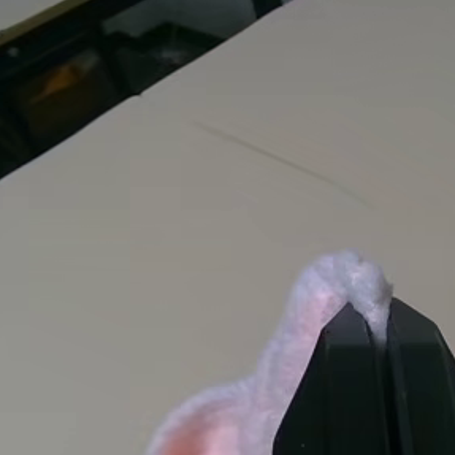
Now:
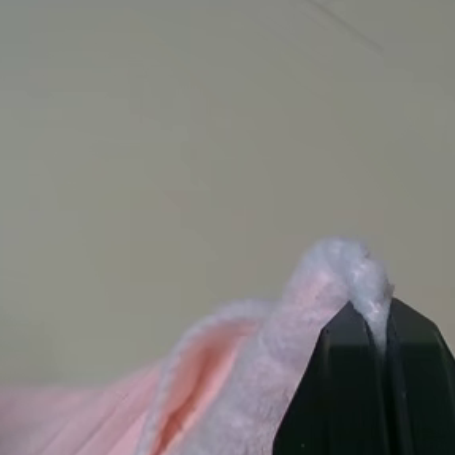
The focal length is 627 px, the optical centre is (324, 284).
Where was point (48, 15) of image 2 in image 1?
[47, 232]
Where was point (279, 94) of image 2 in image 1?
[280, 269]
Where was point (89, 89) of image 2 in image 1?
[94, 303]
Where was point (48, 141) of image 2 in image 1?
[61, 368]
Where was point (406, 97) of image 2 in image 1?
[407, 246]
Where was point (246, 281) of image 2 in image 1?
out of view
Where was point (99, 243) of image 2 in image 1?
out of view
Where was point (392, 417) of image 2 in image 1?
on the gripper
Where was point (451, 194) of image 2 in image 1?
out of view
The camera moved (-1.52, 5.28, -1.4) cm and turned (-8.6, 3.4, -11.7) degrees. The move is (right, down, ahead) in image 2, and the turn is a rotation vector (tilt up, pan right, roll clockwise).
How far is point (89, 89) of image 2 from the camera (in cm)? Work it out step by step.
Match in image 1: (94, 303)
Lens distortion: small
Without the rotation = (94, 303) rotated by (8.6, -3.4, 11.7) degrees = (59, 156)
Shift in y = 156 - 89 = 67 px
Pixels from centre = 156 - 284 = -128 px
Depth = (focal length × move down - pixels from centre × move ahead) / shift = (627 × 5.28 - (-128) × (-1.4)) / 67 = (3310.56 - 179.2) / 67 = 3131.36 / 67 = 46.7 cm
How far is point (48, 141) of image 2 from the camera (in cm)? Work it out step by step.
Match in image 1: (61, 368)
Lens distortion: small
Without the rotation = (61, 368) rotated by (8.6, -3.4, 11.7) degrees = (15, 215)
Shift in y = 215 - 141 = 74 px
Pixels from centre = 215 - 284 = -69 px
Depth = (focal length × move down - pixels from centre × move ahead) / shift = (627 × 5.28 - (-69) × (-1.4)) / 74 = (3310.56 - 96.6) / 74 = 3213.96 / 74 = 43.4 cm
